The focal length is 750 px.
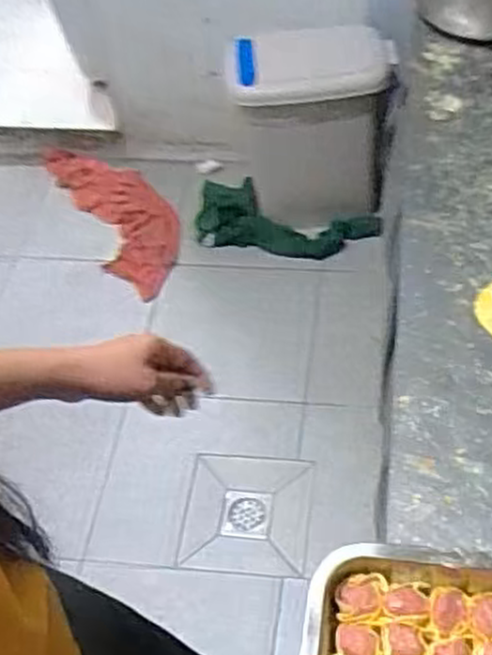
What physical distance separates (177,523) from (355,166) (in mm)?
936

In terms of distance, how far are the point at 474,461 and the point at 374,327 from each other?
3.569 ft

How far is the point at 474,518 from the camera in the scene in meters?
0.571

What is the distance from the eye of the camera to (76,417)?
162.4 centimetres

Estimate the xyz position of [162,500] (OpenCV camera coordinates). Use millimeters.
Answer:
(-166, 353, 1511)

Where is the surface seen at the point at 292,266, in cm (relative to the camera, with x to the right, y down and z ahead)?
(11.8, -14.7, 185.8)

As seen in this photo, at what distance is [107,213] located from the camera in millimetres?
2051

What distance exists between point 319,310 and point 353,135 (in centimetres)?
40.9

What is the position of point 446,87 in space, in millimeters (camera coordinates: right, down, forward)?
(243, -287, 913)

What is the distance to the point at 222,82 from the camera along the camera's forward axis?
193.5 cm

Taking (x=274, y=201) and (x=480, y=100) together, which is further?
(x=274, y=201)

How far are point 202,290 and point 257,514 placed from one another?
62.3cm

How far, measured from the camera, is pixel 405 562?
515 mm

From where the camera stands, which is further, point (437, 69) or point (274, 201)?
point (274, 201)

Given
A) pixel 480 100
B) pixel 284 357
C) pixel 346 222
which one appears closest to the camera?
pixel 480 100

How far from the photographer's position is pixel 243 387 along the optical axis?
5.408 ft

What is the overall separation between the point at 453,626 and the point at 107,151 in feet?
6.006

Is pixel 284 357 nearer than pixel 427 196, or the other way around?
pixel 427 196

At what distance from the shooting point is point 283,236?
1905 mm

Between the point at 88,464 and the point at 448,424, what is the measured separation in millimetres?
1074

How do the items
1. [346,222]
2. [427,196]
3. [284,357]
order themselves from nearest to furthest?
[427,196] → [284,357] → [346,222]

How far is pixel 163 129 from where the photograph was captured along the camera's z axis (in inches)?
84.23

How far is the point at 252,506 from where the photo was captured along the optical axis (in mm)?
1485
